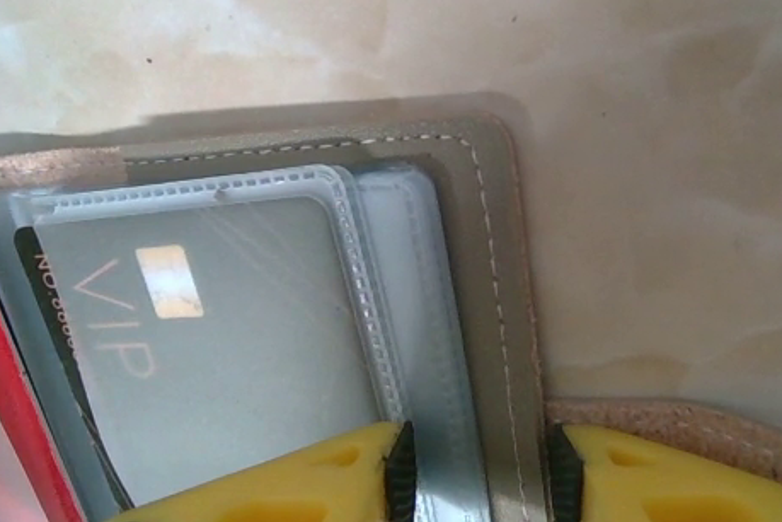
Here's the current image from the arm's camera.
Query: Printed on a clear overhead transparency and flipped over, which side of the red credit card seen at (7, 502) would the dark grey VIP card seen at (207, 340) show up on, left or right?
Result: Left.
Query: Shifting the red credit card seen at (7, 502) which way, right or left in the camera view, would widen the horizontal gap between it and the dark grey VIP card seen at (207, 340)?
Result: Left.
